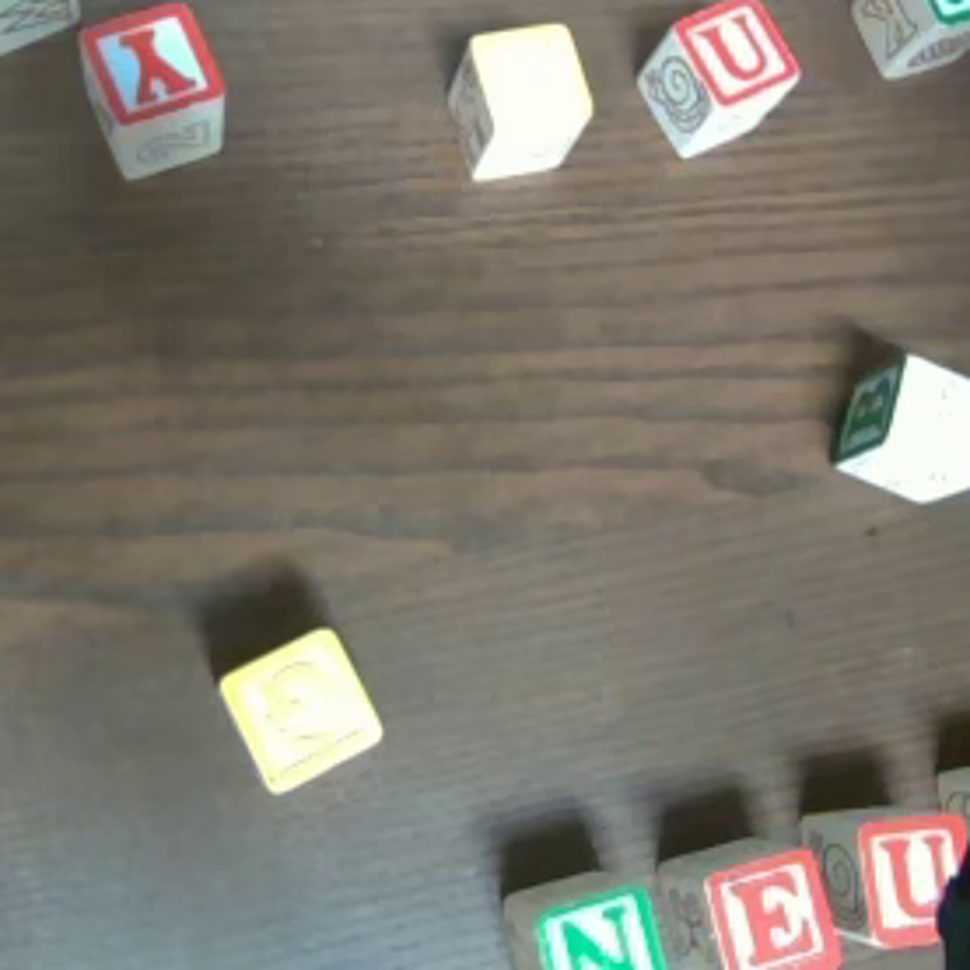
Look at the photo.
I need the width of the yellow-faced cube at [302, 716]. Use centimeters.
3.0 cm
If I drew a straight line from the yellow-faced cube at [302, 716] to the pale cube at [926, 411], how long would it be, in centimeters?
19.1 cm
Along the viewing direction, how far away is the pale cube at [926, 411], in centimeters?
31.4 cm
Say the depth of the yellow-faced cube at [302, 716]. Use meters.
0.270 m
